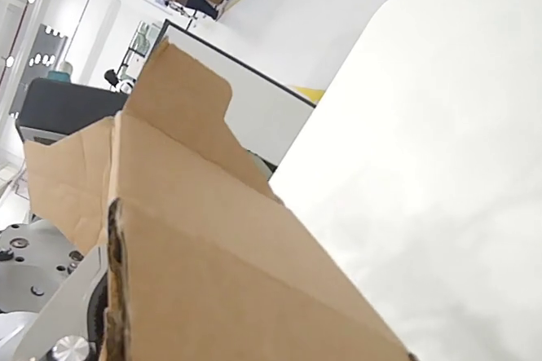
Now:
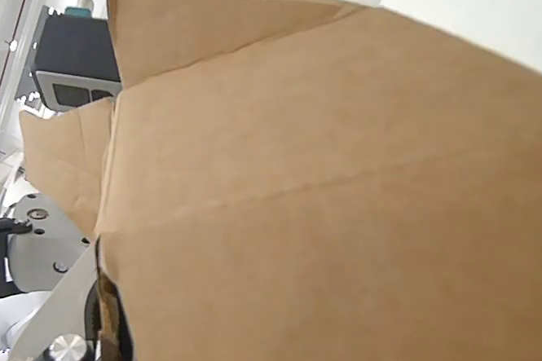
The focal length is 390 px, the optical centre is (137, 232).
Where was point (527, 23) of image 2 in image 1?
[483, 77]
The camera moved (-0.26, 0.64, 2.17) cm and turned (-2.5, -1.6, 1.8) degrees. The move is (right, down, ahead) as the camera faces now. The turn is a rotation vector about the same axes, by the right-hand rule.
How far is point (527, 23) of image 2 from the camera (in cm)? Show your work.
Same point in image 1: (483, 77)
Lens distortion: too large to triangulate
Depth ~ 25.4 cm
